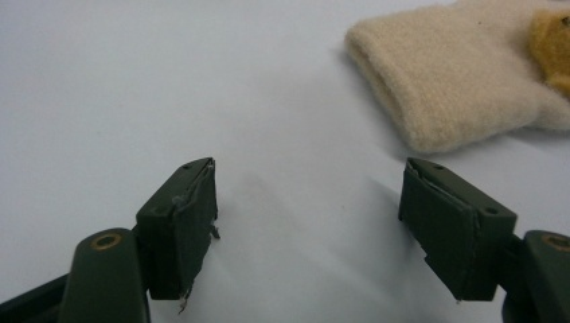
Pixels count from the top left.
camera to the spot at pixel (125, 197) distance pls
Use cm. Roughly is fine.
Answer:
11
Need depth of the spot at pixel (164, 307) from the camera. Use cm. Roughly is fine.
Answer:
9
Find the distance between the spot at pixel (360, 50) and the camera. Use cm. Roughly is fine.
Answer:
13
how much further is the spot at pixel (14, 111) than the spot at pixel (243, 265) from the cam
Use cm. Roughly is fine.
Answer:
3
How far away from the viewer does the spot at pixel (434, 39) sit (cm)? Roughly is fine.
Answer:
13
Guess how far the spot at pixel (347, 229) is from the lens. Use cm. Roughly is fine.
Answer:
11
